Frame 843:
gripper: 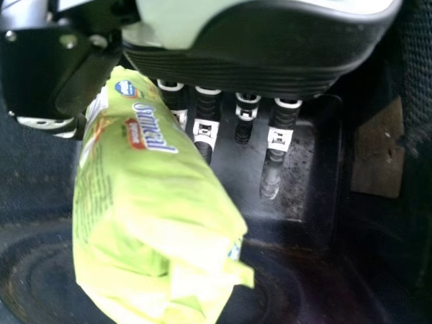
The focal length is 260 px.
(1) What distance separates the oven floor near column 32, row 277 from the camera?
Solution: The oven floor near column 32, row 277 has a depth from the camera of 13.9 cm.
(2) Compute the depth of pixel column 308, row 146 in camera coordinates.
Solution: Pixel column 308, row 146 is at a depth of 32.6 cm.
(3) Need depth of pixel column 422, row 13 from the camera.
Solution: Pixel column 422, row 13 sits 8.1 cm from the camera.
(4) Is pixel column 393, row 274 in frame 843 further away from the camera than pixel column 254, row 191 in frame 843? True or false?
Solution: false
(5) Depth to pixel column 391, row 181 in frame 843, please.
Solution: The distance between the lens and pixel column 391, row 181 in frame 843 is 12.7 cm.
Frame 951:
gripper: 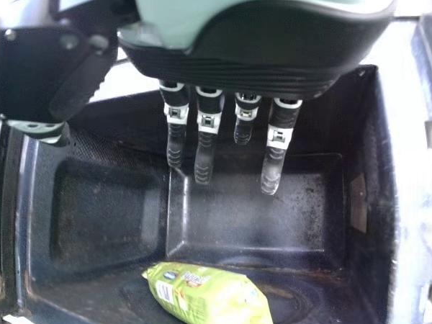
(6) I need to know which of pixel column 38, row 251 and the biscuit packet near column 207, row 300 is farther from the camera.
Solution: Seen from the camera, of pixel column 38, row 251 and the biscuit packet near column 207, row 300 the further one is pixel column 38, row 251.
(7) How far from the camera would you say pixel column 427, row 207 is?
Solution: In camera coordinates, pixel column 427, row 207 has a depth of 11.7 cm.
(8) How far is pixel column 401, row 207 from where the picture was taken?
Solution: The range from the camera to pixel column 401, row 207 is 12.4 cm.
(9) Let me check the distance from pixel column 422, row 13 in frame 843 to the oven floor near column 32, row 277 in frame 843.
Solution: The distance of pixel column 422, row 13 in frame 843 from the oven floor near column 32, row 277 in frame 843 is about 26.3 cm.
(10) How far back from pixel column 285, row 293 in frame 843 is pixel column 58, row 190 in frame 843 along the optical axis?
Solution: From the viewpoint, pixel column 58, row 190 in frame 843 is farther than pixel column 285, row 293 in frame 843 by approximately 10.5 cm.
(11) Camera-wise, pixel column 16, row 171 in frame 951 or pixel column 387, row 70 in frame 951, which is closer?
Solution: Depth-wise, of pixel column 16, row 171 in frame 951 and pixel column 387, row 70 in frame 951, the nearer is pixel column 387, row 70 in frame 951.
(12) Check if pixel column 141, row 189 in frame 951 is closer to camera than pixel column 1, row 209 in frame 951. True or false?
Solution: false
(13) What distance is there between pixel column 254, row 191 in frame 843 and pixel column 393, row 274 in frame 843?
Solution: The distance separating pixel column 254, row 191 in frame 843 and pixel column 393, row 274 in frame 843 is roughly 25.0 cm.
